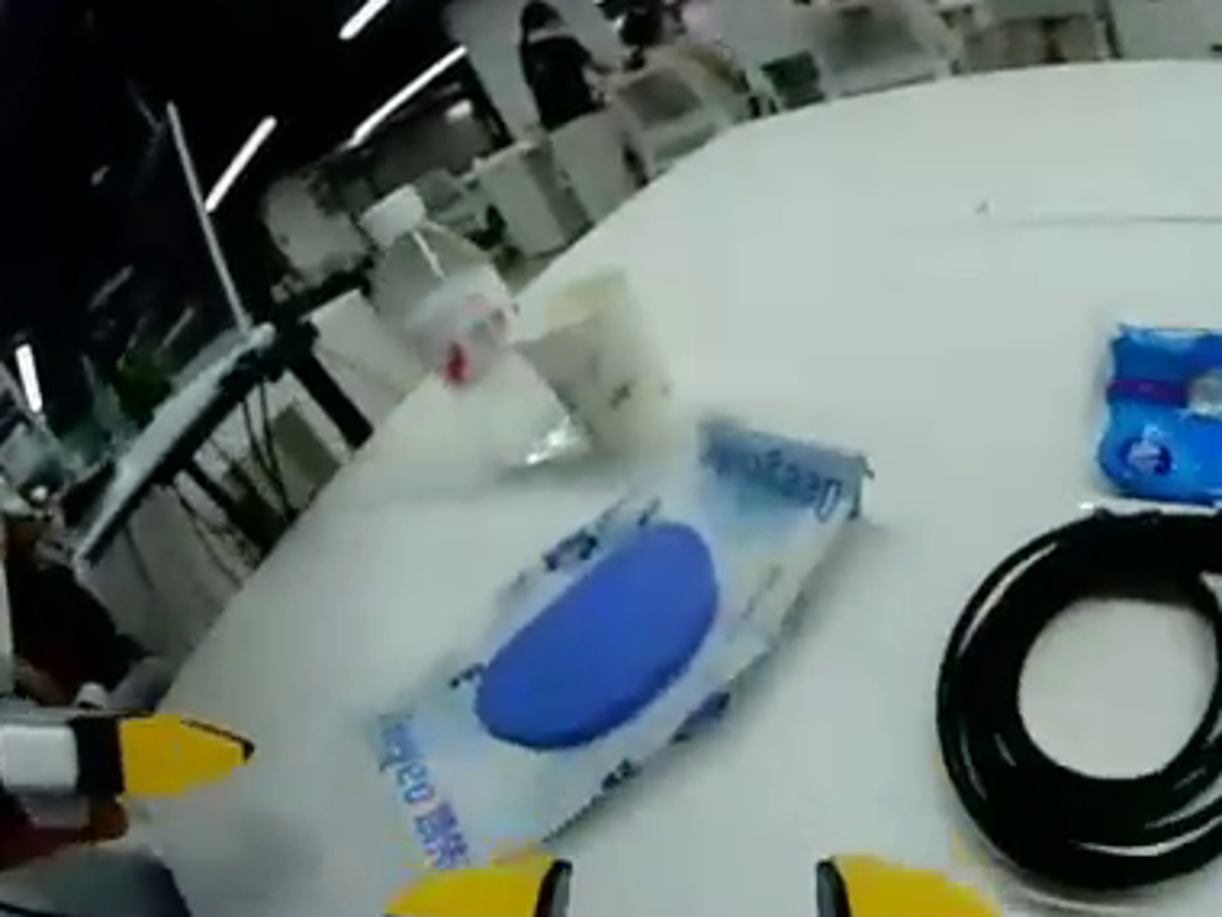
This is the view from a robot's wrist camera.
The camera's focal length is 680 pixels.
- Before the grasp: does the paper cup at [590, 345] fit within a 0.04 m grip aperture?
- no
- What is the true 3D distance from the paper cup at [590, 345] to the tissue packet at [766, 500] (meters)? Round it.
- 0.12 m
- camera to the tissue packet at [766, 500] distance pls
Give it in meters. Round it.
- 0.26 m
